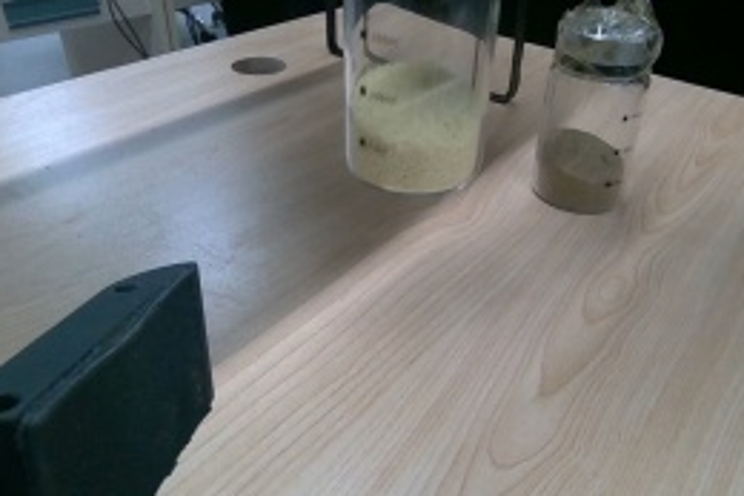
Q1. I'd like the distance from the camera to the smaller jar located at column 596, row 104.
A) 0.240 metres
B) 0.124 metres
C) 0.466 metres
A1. C

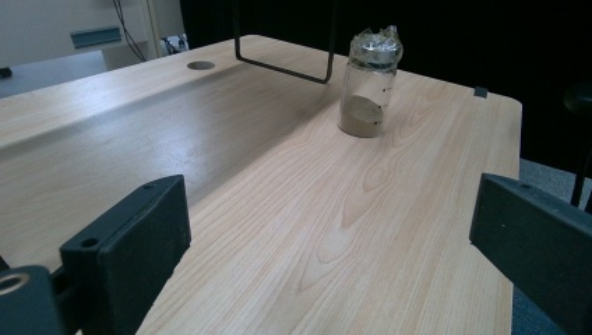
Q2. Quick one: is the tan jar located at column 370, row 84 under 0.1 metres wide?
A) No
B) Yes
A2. B

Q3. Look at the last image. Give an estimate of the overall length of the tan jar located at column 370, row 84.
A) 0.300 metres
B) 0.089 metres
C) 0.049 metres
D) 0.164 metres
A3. D

